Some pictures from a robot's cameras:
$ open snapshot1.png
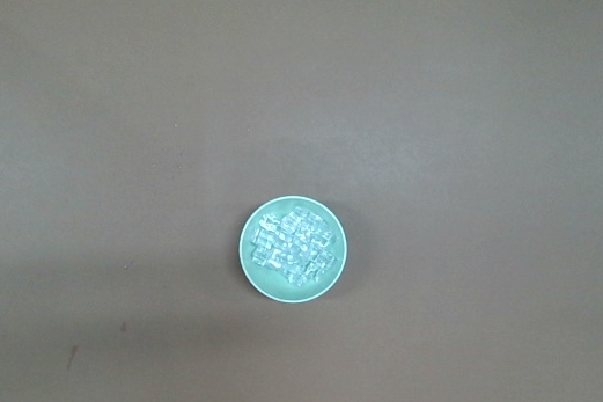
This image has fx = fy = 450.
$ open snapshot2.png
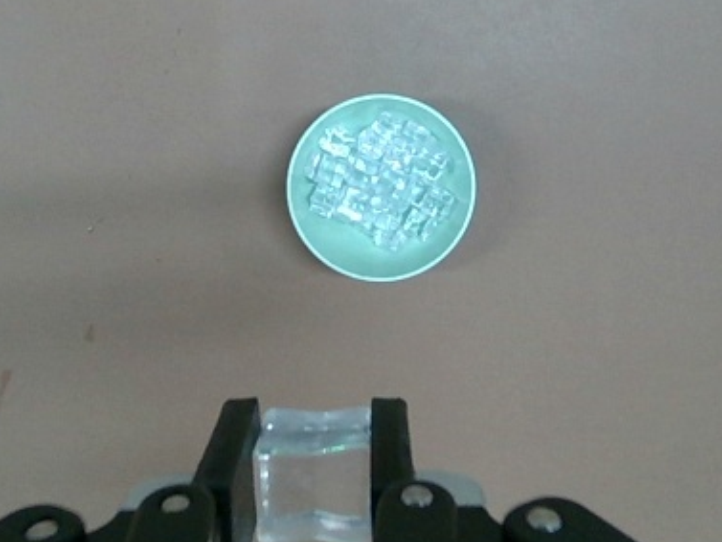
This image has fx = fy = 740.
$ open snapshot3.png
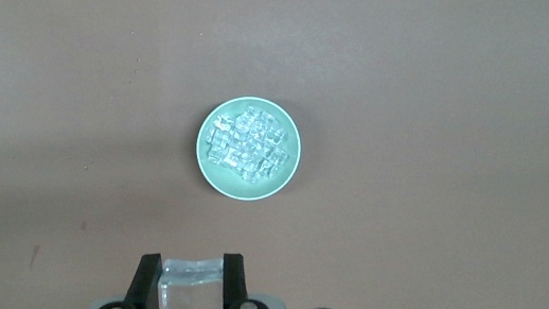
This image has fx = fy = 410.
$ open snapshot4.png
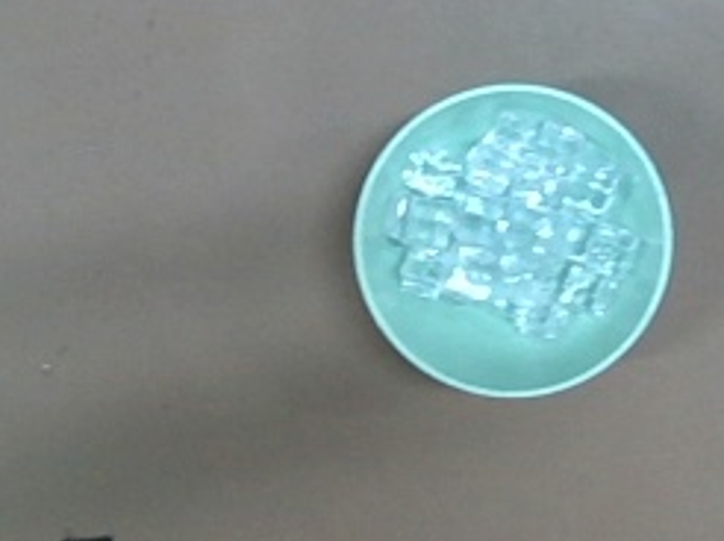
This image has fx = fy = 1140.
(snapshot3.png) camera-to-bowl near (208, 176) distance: 53.7 centimetres
